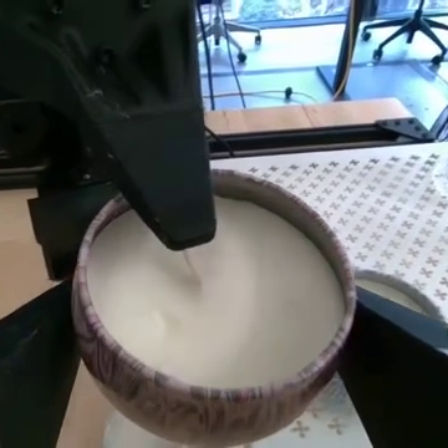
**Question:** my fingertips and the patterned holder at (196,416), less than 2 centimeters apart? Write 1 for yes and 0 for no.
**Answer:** 0

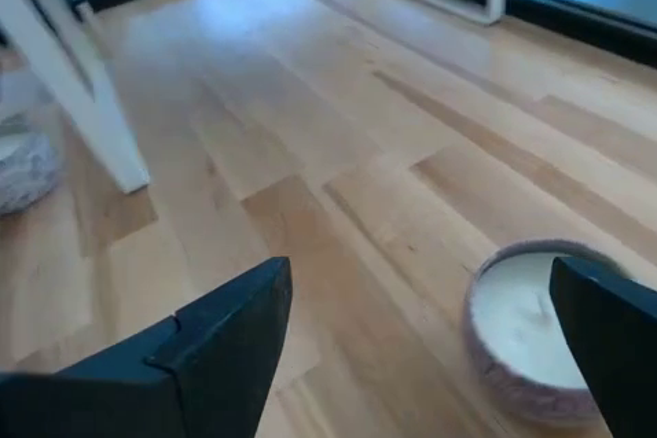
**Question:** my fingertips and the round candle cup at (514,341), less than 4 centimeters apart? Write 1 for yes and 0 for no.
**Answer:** 0

